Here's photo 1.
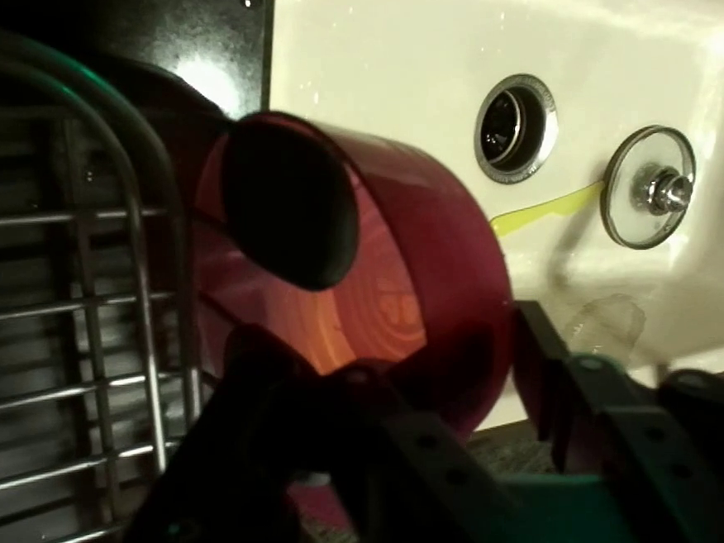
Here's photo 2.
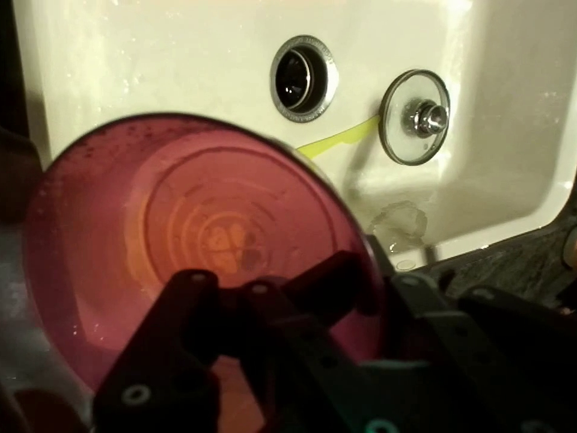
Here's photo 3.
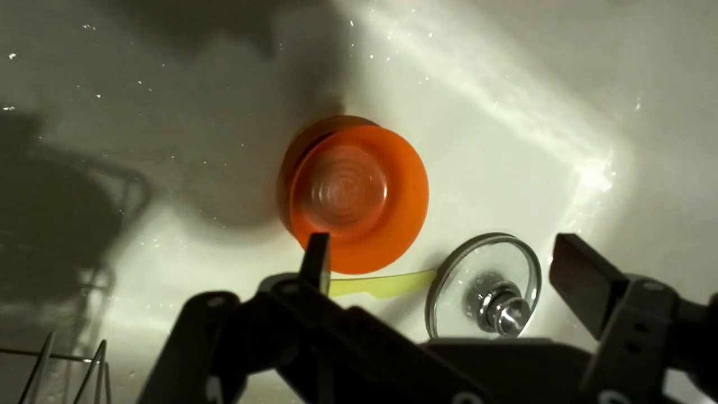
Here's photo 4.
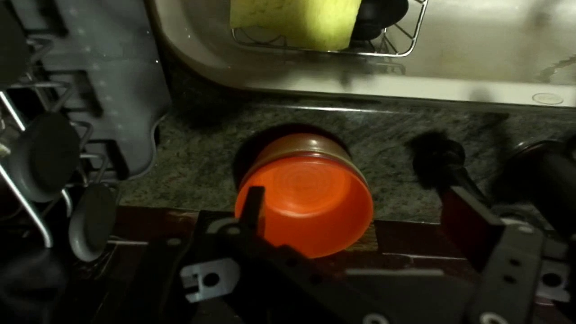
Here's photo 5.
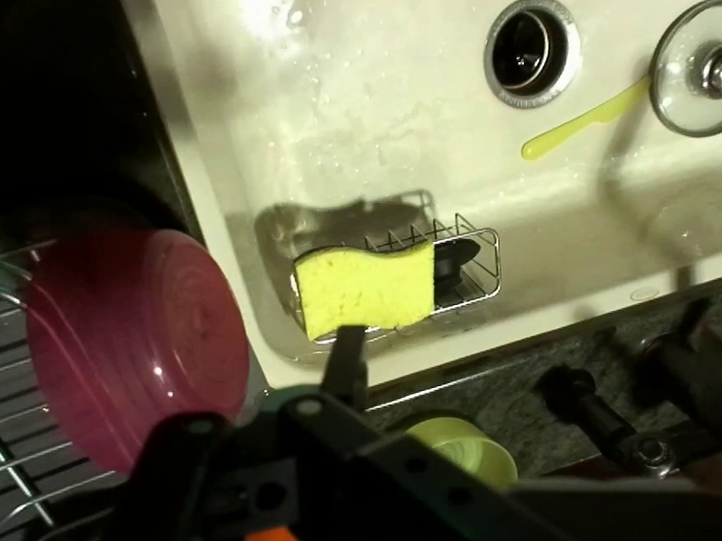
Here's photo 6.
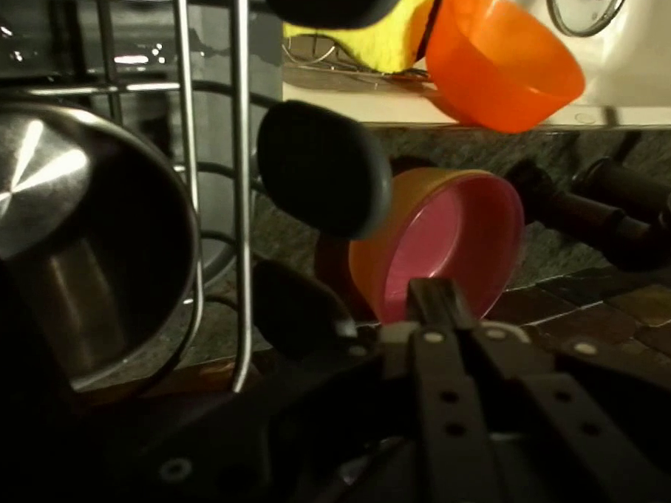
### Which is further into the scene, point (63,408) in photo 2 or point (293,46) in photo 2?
point (293,46) in photo 2

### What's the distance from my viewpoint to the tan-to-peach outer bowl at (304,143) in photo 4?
around 11.0 in

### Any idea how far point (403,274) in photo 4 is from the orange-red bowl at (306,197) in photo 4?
around 9.7 in

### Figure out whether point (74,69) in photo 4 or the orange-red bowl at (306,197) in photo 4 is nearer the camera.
point (74,69) in photo 4

